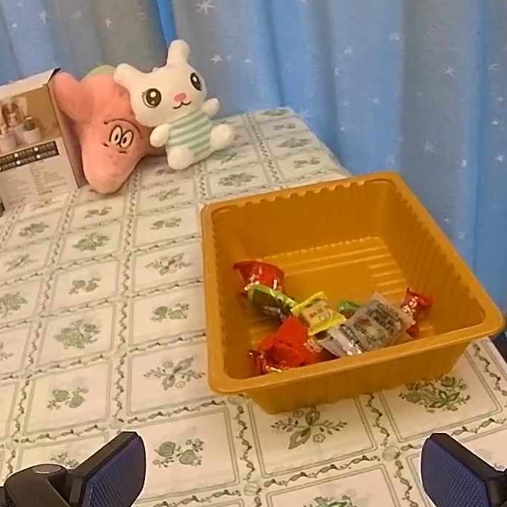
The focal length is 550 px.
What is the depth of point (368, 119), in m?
1.043
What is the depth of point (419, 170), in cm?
108.7
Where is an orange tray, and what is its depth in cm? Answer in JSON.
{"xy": [352, 238], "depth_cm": 59.3}
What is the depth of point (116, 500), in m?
0.105
